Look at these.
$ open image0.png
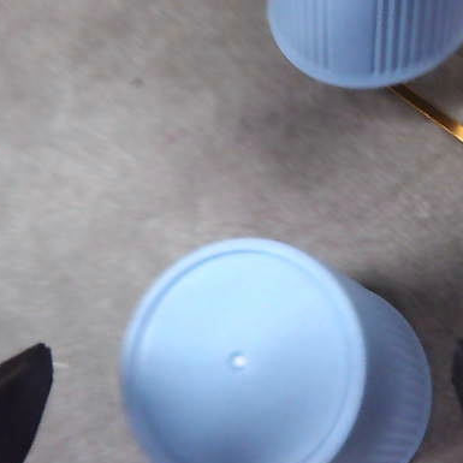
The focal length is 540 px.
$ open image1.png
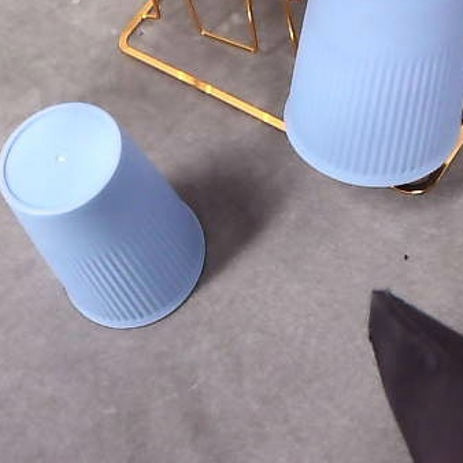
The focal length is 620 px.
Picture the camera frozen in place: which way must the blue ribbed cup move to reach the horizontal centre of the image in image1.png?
Right.
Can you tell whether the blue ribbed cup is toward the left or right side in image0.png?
Right.
